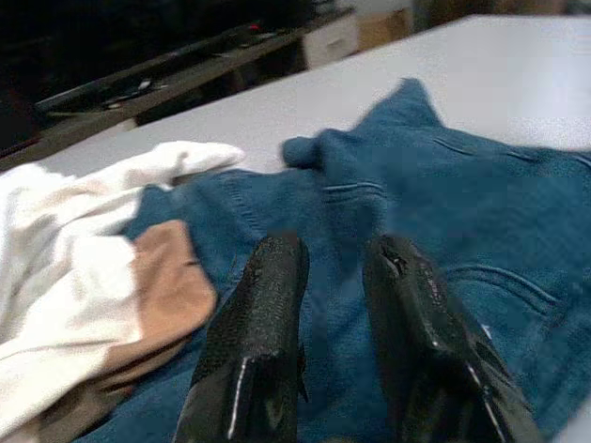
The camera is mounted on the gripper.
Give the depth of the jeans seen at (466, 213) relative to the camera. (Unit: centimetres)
18.3 cm.
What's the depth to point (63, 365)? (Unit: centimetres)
Its depth is about 17.7 cm.
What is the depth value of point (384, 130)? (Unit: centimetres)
I'd say 29.1 cm.
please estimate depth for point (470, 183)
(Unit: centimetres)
Roughly 20.3 cm.
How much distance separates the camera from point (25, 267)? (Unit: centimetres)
26.0 cm or so.
